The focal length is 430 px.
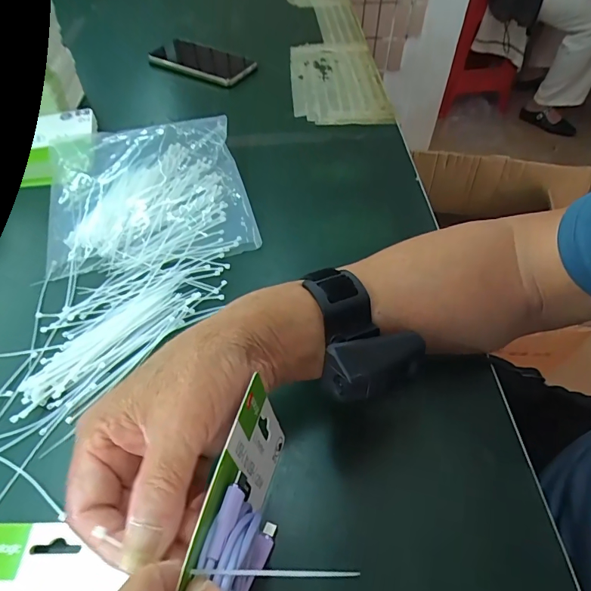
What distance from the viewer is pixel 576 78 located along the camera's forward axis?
1.494 meters

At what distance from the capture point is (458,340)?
0.311 m

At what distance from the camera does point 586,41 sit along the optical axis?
52.11 inches

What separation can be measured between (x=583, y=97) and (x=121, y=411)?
1976 millimetres

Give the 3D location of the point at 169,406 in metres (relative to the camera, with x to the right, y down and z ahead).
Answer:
(-0.060, 0.053, 0.203)

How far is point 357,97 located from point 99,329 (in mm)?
466

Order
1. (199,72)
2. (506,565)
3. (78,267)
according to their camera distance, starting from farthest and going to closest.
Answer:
(199,72) > (78,267) > (506,565)

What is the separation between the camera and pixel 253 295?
25.9 centimetres

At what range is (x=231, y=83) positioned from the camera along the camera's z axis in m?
0.618

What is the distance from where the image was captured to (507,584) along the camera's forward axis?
10.67 inches

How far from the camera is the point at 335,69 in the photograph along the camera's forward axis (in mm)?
657

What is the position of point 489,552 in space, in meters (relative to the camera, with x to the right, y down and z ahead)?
(0.130, 0.172, 0.285)

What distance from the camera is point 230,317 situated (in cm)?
24.6

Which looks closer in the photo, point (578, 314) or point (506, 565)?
point (506, 565)

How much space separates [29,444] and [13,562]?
0.078 m

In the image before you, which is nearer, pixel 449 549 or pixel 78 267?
pixel 449 549

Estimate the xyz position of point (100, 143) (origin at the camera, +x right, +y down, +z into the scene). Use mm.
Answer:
(-227, -177, 498)

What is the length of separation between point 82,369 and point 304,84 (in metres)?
0.503

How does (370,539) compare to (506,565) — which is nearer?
(506,565)

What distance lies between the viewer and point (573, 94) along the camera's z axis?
160.4 centimetres

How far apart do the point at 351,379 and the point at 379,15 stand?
1.752 meters

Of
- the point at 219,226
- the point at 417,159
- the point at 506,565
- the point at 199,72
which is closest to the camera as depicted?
the point at 506,565

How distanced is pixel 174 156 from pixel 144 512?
0.416 m
